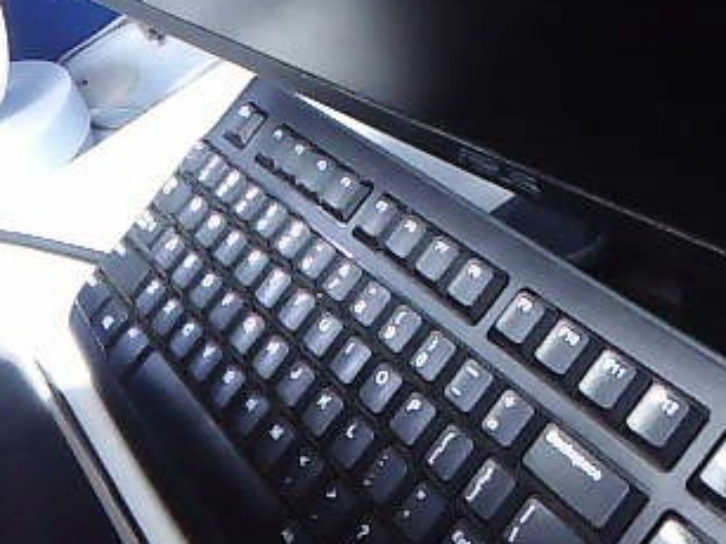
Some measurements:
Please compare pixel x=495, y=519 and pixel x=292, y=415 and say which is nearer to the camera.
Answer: pixel x=495, y=519
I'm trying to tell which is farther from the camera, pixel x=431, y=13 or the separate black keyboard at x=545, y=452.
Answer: separate black keyboard at x=545, y=452
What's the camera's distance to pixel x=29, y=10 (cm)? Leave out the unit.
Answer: 76.6
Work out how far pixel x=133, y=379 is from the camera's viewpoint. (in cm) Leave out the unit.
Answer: 44.1
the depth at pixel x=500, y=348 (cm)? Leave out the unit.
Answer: 33.9
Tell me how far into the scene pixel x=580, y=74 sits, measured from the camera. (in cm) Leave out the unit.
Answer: 21.3
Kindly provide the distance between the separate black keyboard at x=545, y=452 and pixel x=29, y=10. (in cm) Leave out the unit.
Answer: 59.1
